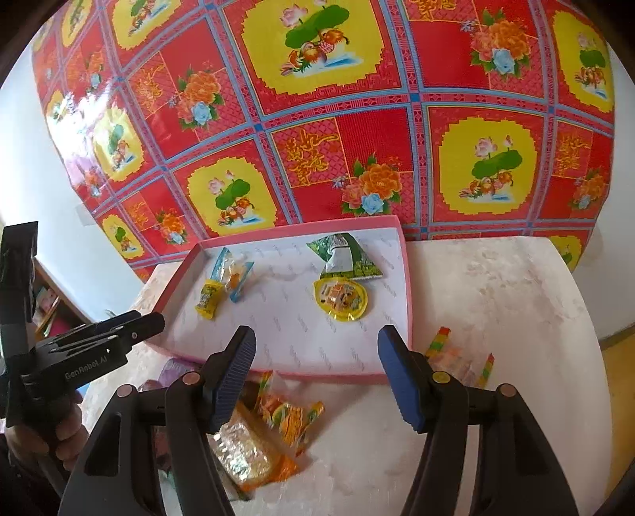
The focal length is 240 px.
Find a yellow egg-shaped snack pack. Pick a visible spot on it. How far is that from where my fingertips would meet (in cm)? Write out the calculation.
Where the fingertips would meet: pixel (319, 333), depth ≈ 12.9 cm
Yellow egg-shaped snack pack: pixel (342, 298), depth ≈ 20.5 cm
Ahead = object depth - fingertip depth = 20.5 - 12.9 = 7.6 cm
Right of the fingertips ≈ 2.0 cm
Down from the fingertips ≈ -0.9 cm
Total distance = √(ahead² + right² + down²) = √(7.6² + 2.0² + (-0.9)²) = 7.9 cm
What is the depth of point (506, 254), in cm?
20.4
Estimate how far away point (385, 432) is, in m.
0.135
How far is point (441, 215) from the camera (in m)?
0.238
